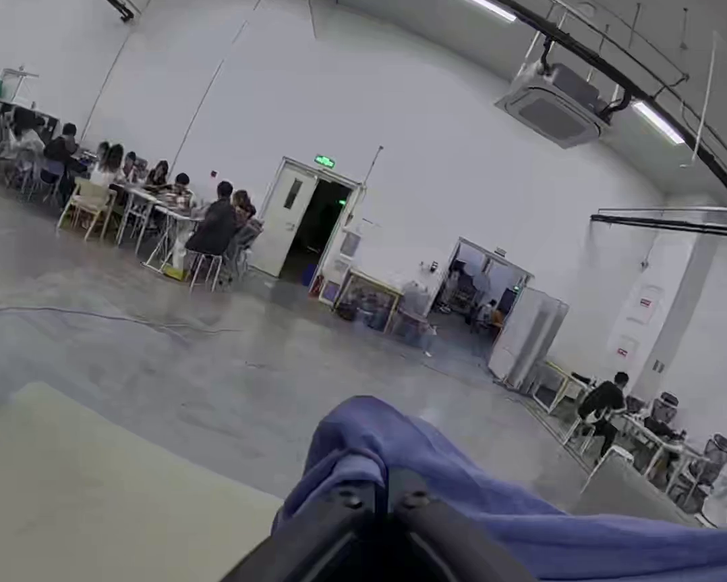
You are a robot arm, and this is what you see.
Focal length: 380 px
<question>Estimate the true distance between pixel <189, 387> and pixel <276, 175>.</question>
<answer>5.09 m</answer>
<question>Estimate the true distance between pixel <265, 330> and pixel <537, 452>.</question>
<answer>3.41 m</answer>
<question>Estimate the true distance between pixel <280, 360> and pixel <679, 271>.</question>
<answer>7.61 m</answer>
<question>How much distance separates the camera from pixel <293, 120>?</question>
<answer>6.46 m</answer>
<question>Looking at this photo, would you say pixel <537, 452> is nearer to the camera than pixel <679, 271>?</question>
<answer>yes</answer>
<question>Pixel <265, 330> or pixel <189, 387>: which one is farther away from the camera?</question>
<answer>pixel <265, 330></answer>
<question>Determine whether pixel <276, 175> is positioned farther from the camera than pixel <280, 360>.</question>
<answer>yes</answer>
